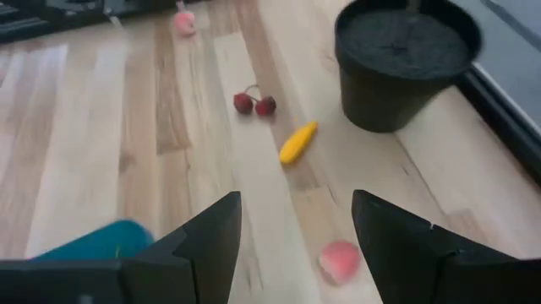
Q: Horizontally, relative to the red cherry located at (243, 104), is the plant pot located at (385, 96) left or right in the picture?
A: right
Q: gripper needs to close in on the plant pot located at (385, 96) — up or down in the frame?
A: up
